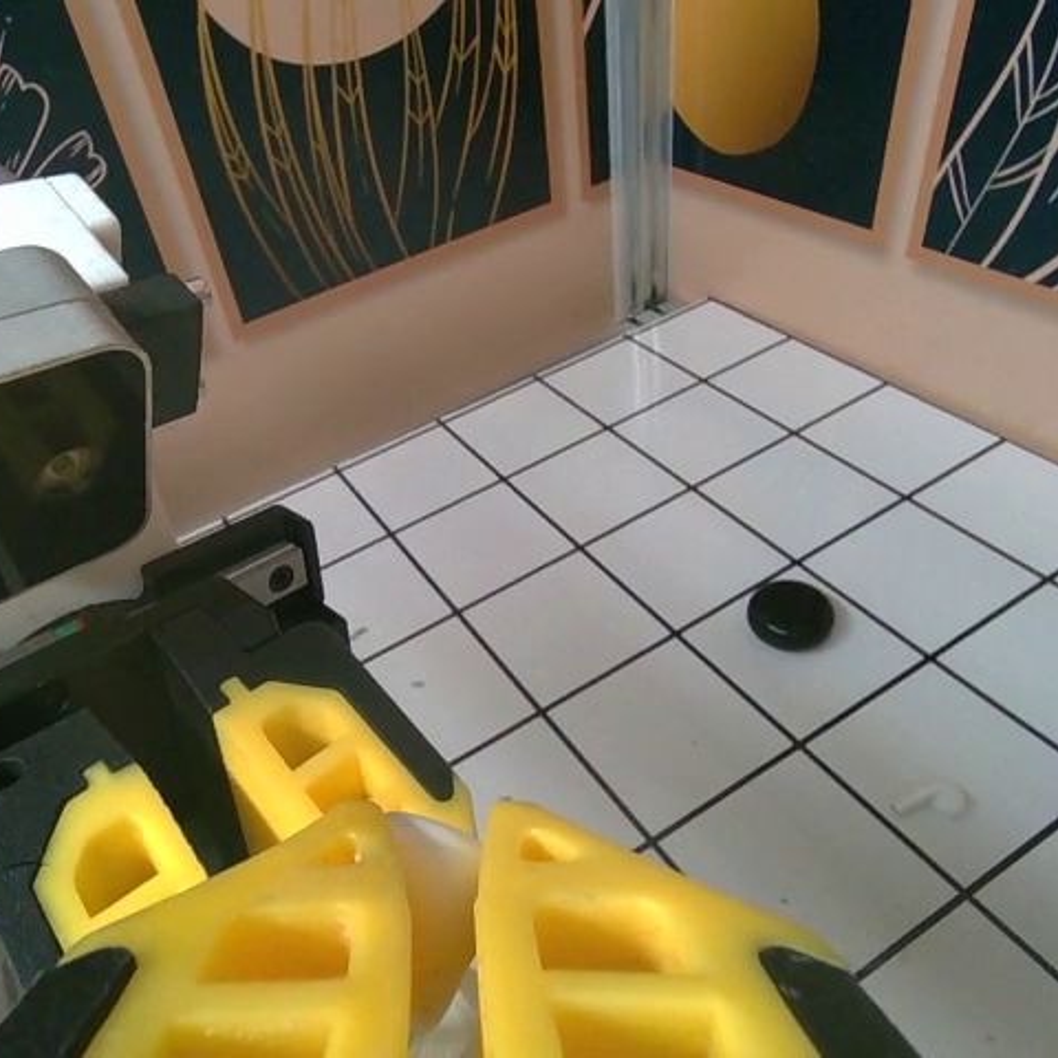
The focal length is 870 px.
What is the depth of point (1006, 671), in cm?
47.9
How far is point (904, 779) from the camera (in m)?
0.44
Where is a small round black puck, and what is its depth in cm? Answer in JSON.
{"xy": [794, 616], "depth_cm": 51.4}
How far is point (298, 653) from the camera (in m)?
0.15
